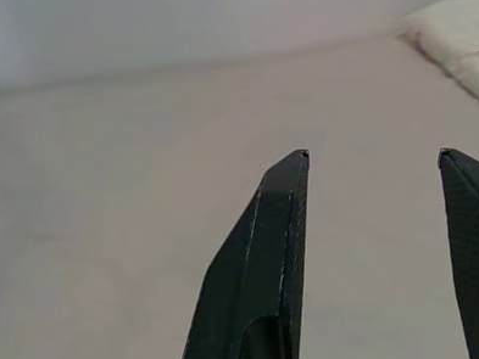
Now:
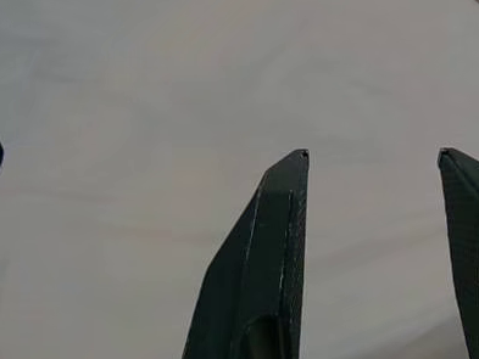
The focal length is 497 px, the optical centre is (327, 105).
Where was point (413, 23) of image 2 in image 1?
[426, 147]
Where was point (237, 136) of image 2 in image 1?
hidden
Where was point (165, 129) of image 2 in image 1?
[147, 299]
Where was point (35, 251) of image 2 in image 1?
out of view
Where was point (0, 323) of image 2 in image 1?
out of view
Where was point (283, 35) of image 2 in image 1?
hidden
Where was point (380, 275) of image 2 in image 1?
out of view
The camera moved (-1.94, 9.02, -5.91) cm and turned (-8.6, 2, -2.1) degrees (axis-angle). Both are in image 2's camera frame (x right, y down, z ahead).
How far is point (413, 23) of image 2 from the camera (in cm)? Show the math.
Match in image 1: (426, 147)
Lens distortion: small
Corrected for the turn = (426, 147) rotated by (8.6, -2, 2.1) degrees = (408, 75)
Parallax in y = 75 - 23 = 52 px
Pixels from centre = 75 - 105 = -30 px
Depth = (focal length × move down - pixels from centre × move ahead) / parallax = (497 × 9.02 - (-30) × (-5.91)) / 52 = (4482.94 - 177.3) / 52 = 4305.64 / 52 = 82.8 cm
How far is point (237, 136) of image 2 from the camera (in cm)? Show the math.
Match in image 1: hidden, so can't triangulate
Depth ≈ 59.9 cm
